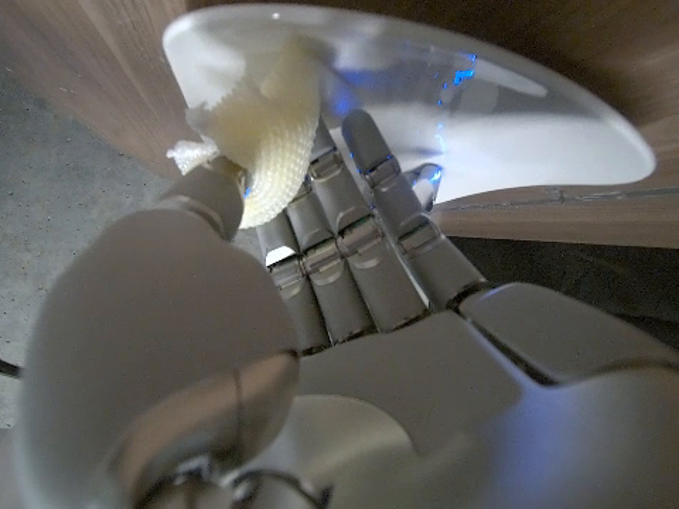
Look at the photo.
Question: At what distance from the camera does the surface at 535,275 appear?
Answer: 613 millimetres

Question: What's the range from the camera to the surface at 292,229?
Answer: 121 millimetres

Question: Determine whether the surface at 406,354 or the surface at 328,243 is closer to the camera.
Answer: the surface at 406,354

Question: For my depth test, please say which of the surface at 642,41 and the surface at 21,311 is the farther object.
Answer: the surface at 21,311

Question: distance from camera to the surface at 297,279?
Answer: 113 millimetres

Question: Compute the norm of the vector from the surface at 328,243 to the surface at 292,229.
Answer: 17 millimetres

